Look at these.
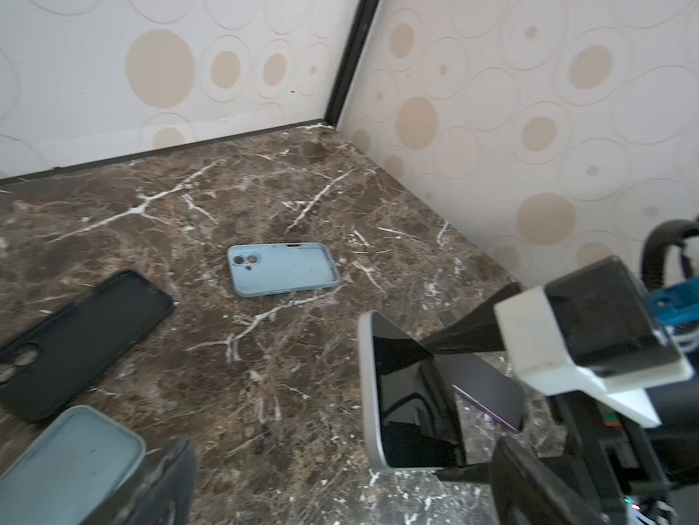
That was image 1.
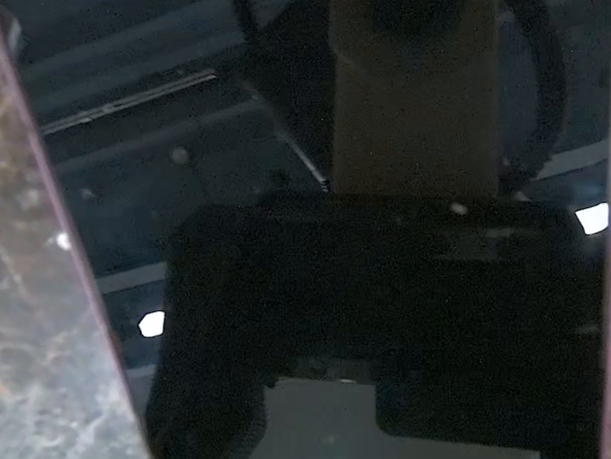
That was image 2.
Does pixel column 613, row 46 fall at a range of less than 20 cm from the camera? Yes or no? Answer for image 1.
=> No.
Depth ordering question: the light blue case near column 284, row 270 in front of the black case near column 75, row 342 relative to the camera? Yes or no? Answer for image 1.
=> No.
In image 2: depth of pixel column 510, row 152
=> 6.7 cm.
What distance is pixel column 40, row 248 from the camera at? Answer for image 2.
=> 8.6 cm.
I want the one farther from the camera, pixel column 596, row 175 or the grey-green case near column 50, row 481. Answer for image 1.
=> Pixel column 596, row 175.
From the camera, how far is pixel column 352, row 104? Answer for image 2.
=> 6.9 cm.
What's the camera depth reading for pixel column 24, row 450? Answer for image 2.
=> 10.2 cm.
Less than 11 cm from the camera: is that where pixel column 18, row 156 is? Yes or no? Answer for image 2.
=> Yes.
